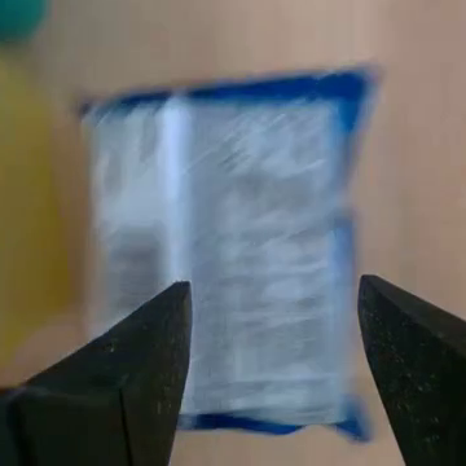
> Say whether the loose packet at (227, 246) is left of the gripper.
yes
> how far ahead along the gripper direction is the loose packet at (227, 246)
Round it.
0.05 m from the fingertips.
